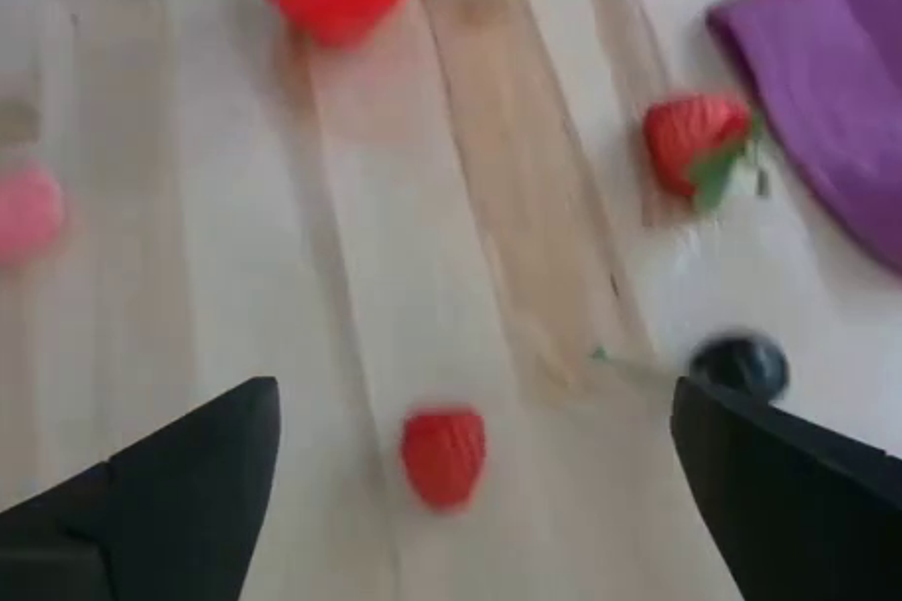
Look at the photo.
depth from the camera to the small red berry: 16 cm
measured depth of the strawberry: 20 cm
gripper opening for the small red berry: 2 cm
